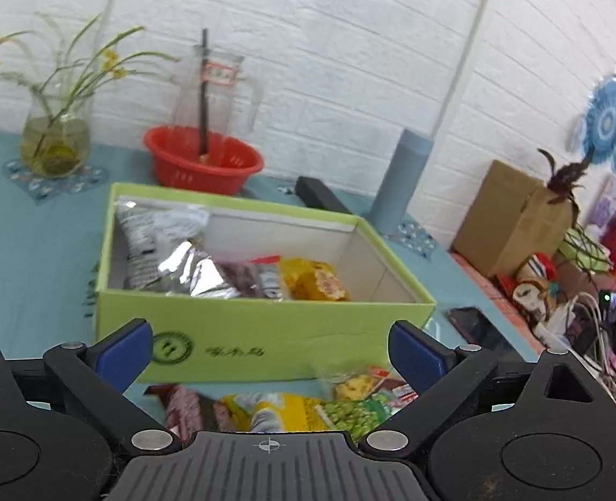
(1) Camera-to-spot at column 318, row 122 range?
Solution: I'd say 72.4 cm.
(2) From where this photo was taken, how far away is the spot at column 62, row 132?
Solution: Its depth is about 45.9 cm.
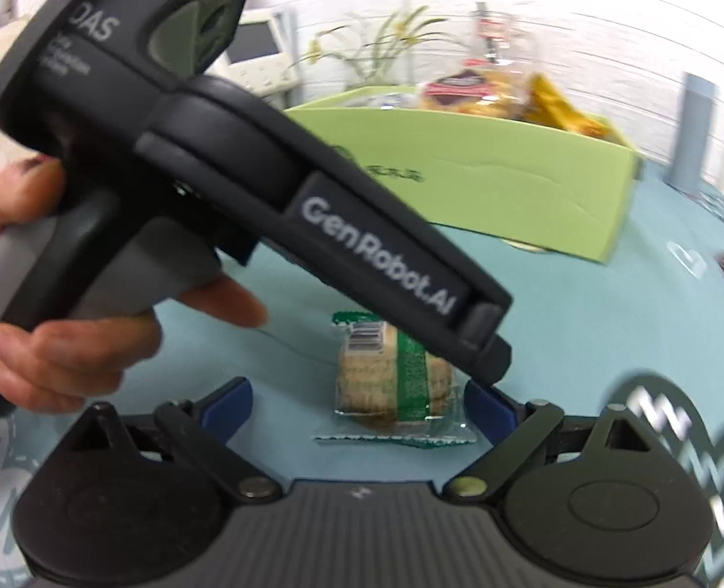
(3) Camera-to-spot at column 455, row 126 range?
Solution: I'd say 22.6 cm.
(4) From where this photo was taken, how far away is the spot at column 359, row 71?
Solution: Its depth is about 56.8 cm.
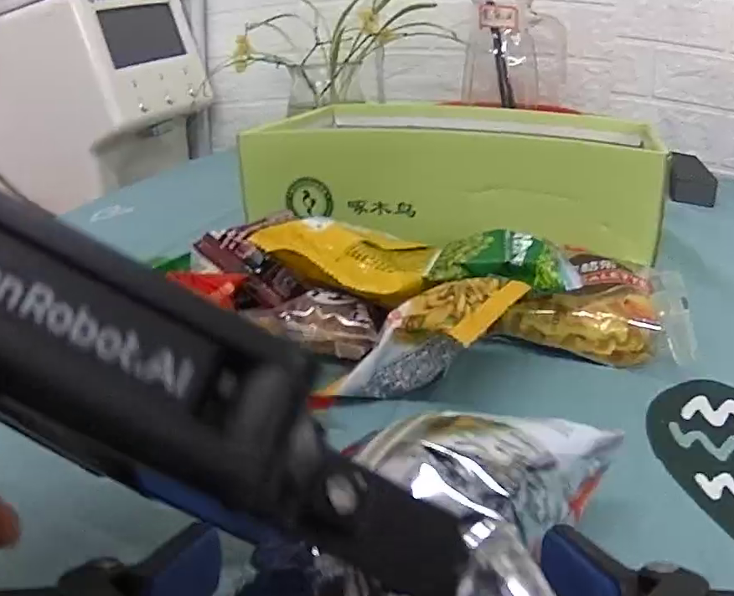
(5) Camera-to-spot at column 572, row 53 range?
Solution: I'd say 74.5 cm.
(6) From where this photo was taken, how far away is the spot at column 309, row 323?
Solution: Its depth is about 28.6 cm.
